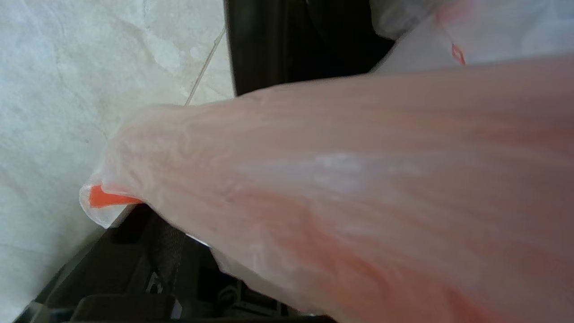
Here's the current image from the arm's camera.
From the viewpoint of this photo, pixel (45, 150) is 40.4 centimeters away.
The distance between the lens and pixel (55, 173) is 42.9 centimeters.
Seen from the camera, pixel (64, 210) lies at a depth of 47.4 centimeters.
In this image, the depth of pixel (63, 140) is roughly 39.6 centimeters.
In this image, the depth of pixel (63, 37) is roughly 32.2 centimeters.
